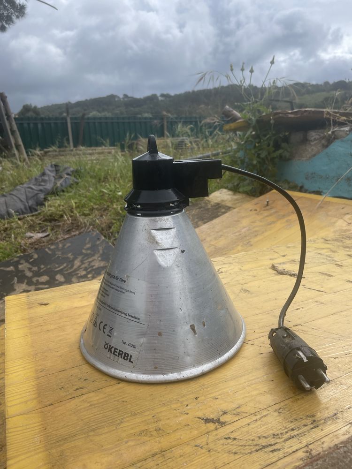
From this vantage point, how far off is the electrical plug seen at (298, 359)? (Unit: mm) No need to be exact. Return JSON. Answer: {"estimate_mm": 485}
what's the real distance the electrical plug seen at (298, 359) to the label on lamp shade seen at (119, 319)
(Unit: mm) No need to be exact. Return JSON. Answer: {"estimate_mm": 193}
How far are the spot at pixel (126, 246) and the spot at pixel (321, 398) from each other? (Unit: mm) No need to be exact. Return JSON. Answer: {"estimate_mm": 260}
